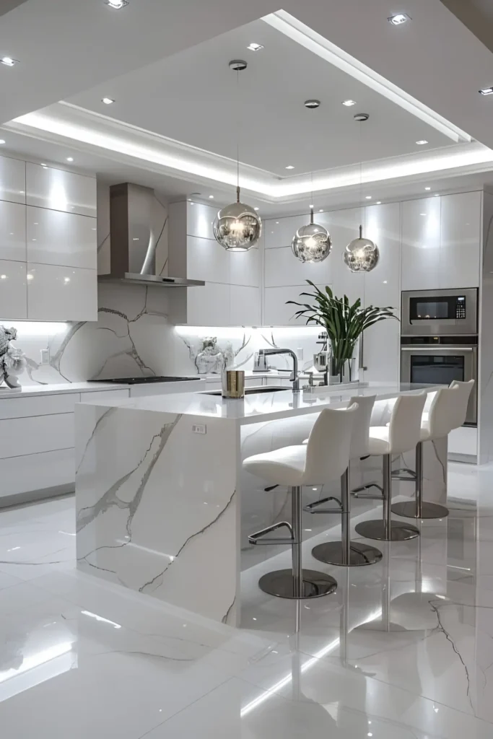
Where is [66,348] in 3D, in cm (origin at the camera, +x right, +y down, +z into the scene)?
(-162, -19, 579)

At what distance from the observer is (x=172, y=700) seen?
2203 millimetres

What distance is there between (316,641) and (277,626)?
0.69ft

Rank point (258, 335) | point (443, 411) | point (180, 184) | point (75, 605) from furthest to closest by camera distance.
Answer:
point (258, 335), point (180, 184), point (443, 411), point (75, 605)

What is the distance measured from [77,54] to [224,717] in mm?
2834

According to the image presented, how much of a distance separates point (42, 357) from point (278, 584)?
3274 mm

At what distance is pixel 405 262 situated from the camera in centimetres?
652

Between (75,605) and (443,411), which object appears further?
(443,411)

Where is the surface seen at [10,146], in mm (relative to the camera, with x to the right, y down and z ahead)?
(-1743, -1650, 4734)

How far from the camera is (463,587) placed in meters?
3.23

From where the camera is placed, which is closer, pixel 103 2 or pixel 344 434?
pixel 103 2

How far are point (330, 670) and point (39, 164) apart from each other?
433 centimetres

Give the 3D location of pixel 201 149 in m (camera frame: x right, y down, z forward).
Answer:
(-0.38, -1.89, 5.50)

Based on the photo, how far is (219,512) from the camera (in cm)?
282

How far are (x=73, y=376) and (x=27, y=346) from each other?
21.2 inches

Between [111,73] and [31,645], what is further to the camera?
[111,73]

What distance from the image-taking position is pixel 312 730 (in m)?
2.04

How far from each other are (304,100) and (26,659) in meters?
3.69

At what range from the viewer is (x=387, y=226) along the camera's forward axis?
260 inches

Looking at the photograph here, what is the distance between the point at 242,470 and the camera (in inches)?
133

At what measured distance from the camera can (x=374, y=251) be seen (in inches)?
189

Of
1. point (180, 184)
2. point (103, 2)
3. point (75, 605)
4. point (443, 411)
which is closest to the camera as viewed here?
point (103, 2)

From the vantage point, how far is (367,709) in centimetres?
216
